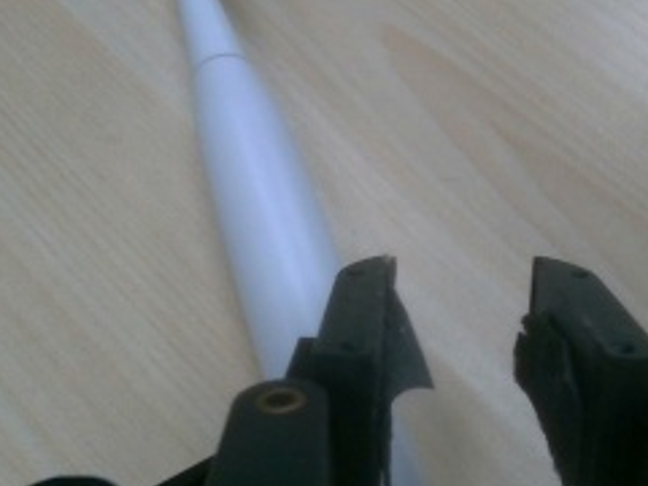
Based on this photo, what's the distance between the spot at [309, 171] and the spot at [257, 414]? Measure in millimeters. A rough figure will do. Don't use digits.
One hundred six millimetres
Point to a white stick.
[252, 195]
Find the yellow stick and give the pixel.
Yellow stick not found
